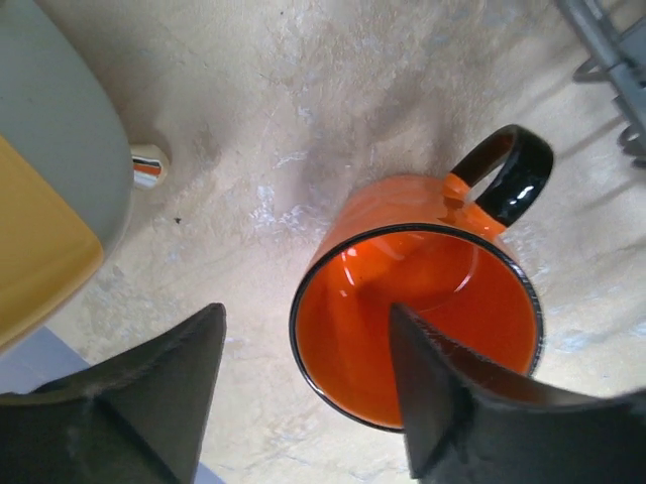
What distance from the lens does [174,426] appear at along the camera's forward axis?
96 millimetres

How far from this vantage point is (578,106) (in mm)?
175

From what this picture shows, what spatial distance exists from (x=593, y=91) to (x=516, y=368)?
128 millimetres

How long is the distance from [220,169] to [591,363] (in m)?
0.24

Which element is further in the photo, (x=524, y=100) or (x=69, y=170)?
(x=524, y=100)

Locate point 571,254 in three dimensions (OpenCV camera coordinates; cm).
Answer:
(12.6, 0.5, 20.2)

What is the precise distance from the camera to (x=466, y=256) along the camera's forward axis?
0.20 metres

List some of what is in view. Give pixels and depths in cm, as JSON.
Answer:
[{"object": "orange cup", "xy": [454, 292], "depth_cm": 20.4}]

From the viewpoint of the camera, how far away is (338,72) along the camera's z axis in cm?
18.8

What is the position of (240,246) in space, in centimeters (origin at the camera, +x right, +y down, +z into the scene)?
(-5.2, 0.1, 23.5)

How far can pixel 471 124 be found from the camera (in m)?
0.19

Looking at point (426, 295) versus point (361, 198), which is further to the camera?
point (426, 295)

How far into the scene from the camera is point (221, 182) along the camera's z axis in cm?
22.1

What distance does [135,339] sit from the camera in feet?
0.92

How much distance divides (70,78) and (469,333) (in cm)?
20.9

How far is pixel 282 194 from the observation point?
0.22 meters

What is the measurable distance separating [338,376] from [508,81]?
0.494 ft

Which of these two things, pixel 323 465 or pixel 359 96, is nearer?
pixel 359 96
